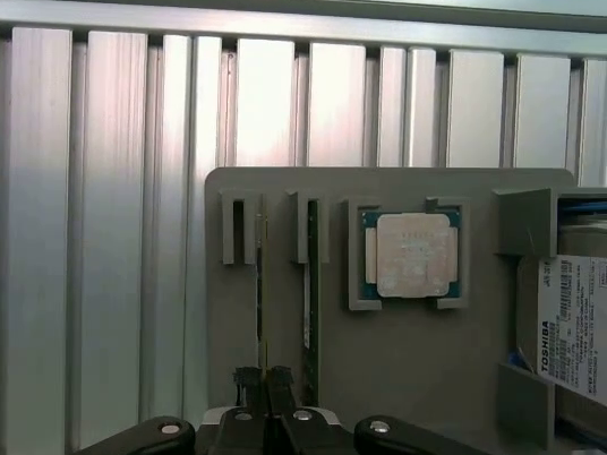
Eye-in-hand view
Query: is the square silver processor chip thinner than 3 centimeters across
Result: No.
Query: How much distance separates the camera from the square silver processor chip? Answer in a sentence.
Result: The photo places the square silver processor chip at a depth of 22.8 centimeters.
